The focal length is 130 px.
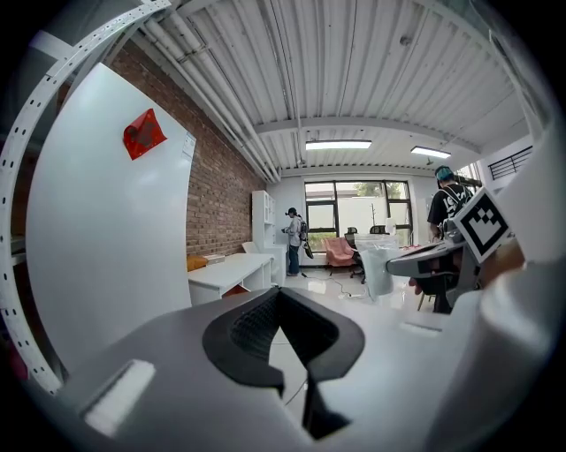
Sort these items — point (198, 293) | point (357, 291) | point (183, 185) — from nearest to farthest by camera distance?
point (183, 185) < point (198, 293) < point (357, 291)

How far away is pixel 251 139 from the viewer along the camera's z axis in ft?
6.559

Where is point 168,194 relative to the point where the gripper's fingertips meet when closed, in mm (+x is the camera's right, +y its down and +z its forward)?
(-419, -167, 291)

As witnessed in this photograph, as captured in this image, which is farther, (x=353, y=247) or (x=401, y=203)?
(x=401, y=203)

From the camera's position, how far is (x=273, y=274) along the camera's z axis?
81.57 inches

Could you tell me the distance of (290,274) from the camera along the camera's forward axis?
3127 mm

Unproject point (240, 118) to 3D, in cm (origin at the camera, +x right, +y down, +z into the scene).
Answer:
(-63.6, -171.5, 174.9)

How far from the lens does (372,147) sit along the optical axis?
2.625 m

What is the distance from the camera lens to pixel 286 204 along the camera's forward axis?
393.6 centimetres

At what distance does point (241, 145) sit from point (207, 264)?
6.324ft

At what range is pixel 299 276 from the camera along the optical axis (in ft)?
9.957

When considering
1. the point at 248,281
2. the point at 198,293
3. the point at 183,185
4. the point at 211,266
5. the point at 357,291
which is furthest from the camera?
the point at 357,291

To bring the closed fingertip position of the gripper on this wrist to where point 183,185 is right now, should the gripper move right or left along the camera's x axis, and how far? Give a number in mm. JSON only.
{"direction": "left", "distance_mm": 410}

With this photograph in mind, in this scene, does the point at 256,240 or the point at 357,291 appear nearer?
the point at 357,291

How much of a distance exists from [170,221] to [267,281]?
5.656 feet

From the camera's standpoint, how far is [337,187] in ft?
13.209

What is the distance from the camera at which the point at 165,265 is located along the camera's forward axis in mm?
383

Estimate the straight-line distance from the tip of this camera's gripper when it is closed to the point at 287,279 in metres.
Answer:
3.017

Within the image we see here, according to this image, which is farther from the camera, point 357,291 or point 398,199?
point 398,199

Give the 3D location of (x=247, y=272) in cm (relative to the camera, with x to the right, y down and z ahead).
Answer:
(-27.6, 40.1, 107.2)

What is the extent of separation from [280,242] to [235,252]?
1909mm

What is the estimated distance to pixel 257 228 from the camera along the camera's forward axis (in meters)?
2.644

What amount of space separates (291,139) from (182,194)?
2.736 meters

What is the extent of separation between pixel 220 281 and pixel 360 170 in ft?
14.825

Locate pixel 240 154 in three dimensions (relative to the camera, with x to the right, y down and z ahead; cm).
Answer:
(-74.6, -137.6, 232.8)

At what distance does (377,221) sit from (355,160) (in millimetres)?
2055

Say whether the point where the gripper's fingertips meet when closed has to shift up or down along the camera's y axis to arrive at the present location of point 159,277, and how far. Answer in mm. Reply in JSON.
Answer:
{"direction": "down", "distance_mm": 130}
